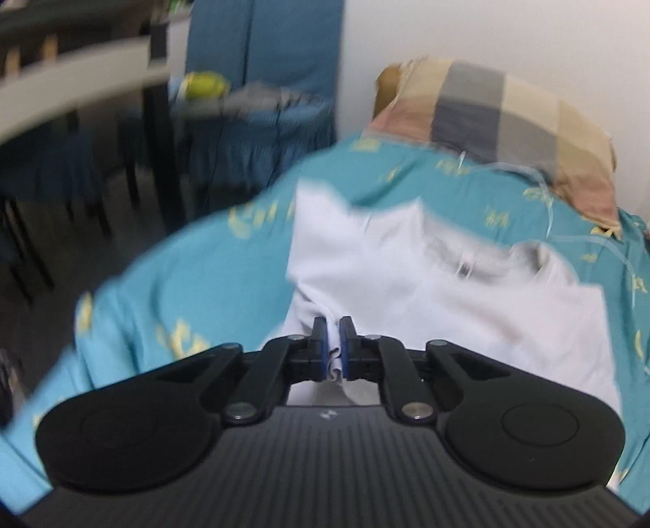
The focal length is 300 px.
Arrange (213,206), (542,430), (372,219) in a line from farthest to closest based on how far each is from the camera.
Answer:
(213,206), (372,219), (542,430)

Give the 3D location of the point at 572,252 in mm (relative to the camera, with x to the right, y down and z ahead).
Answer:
(385, 1, 367)

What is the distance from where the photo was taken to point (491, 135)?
62.8 centimetres

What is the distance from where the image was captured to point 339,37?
2.975 ft

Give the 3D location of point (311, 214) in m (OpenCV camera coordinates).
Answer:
(-0.011, -0.024, 0.189)

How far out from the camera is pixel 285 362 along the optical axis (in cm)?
8.2

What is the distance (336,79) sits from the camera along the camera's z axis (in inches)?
39.83

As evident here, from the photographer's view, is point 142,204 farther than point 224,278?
Yes

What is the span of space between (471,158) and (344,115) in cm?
62.5

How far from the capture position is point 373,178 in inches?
18.17

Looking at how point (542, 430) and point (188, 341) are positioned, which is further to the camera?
point (188, 341)

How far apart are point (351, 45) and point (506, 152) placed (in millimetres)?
702

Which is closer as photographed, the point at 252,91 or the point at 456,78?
the point at 456,78

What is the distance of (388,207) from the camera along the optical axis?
0.41 m

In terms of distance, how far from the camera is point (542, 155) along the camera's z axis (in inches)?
23.11

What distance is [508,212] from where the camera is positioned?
437 millimetres

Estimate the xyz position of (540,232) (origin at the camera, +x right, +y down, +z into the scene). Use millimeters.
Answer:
(340, -32, 401)

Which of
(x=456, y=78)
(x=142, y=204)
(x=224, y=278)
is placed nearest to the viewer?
(x=224, y=278)

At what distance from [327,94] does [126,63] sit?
2.582 feet

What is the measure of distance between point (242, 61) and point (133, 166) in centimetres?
62.7

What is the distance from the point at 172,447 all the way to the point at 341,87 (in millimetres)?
1196

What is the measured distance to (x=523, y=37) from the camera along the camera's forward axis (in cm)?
64.6

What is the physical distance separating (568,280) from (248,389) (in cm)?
34.2
